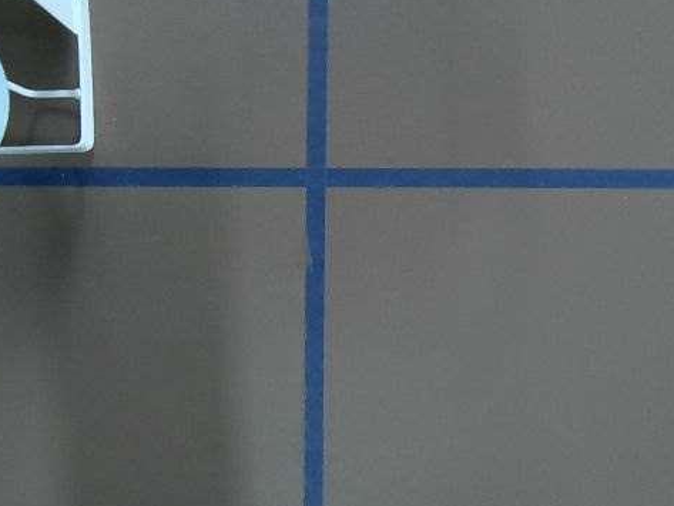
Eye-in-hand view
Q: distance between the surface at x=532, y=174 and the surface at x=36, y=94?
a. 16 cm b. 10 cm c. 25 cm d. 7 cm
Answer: c. 25 cm
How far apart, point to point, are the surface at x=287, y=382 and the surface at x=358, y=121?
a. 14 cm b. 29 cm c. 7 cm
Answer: a. 14 cm
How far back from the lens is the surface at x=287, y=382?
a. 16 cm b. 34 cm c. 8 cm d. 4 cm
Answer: b. 34 cm
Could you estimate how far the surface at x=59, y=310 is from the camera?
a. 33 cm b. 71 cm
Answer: a. 33 cm
